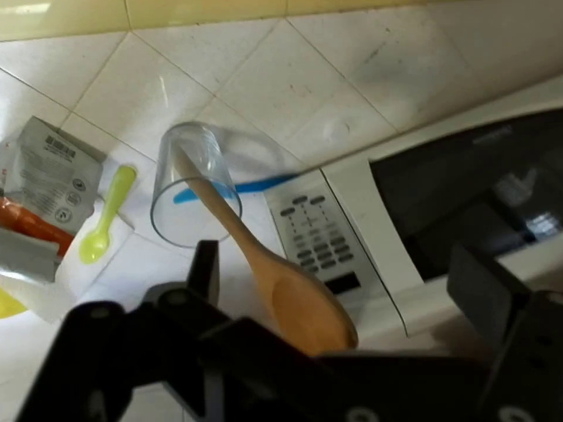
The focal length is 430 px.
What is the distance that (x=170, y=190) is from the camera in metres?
0.437

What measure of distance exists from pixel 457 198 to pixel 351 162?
0.135 m

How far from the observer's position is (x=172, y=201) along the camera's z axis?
17.25 inches

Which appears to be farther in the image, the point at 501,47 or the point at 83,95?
the point at 501,47

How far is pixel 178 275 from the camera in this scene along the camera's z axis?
0.641 metres

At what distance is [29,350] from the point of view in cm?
66.6

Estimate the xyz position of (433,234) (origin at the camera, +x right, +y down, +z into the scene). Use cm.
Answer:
(14.8, 2.3, 43.2)

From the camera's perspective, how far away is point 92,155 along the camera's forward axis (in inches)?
19.06

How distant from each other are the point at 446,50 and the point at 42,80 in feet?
1.479

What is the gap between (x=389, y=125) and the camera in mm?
570

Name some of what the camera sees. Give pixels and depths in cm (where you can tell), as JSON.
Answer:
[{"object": "glass", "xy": [217, 160]}, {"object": "wooden spoon", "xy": [307, 305], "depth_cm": 34.9}]

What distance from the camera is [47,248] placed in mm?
374

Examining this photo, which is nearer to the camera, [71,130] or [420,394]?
[420,394]

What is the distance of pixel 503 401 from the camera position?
7.5 centimetres

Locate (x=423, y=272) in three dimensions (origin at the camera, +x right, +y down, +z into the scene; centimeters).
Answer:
(12.8, 5.6, 40.1)

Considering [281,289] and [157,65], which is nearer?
[281,289]

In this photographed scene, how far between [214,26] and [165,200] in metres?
0.184

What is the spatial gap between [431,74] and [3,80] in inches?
18.76
